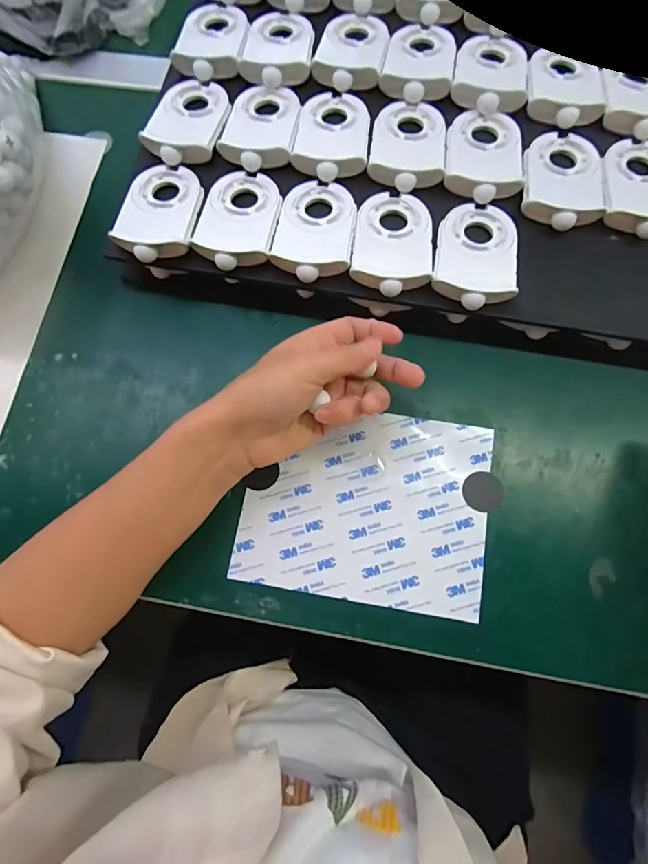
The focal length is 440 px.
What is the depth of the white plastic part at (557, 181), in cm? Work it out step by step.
Edges: (557, 132), (557, 231)
True size ≈ 7.5 cm
Size in pixels = 231 - 132 = 99 px
Depth = focal length * true size / size in pixels = 440 * 7.5 / 99 = 33.3 cm
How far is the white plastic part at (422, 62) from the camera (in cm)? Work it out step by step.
Edges: (383, 63), (454, 63)
True size ≈ 6.0 cm
Size in pixels = 454 - 383 = 71 px
Depth = focal length * true size / size in pixels = 440 * 6.0 / 71 = 37.2 cm
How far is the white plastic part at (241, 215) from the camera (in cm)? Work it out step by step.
Edges: (260, 173), (222, 270)
True size ≈ 7.9 cm
Size in pixels = sqrt((260 - 222)^2 + (270 - 173)^2) = 104 px
Depth = focal length * true size / size in pixels = 440 * 7.9 / 104 = 33.4 cm
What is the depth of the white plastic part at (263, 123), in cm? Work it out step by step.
Edges: (254, 86), (254, 171)
True size ≈ 7.0 cm
Size in pixels = 171 - 86 = 85 px
Depth = focal length * true size / size in pixels = 440 * 7.0 / 85 = 36.2 cm
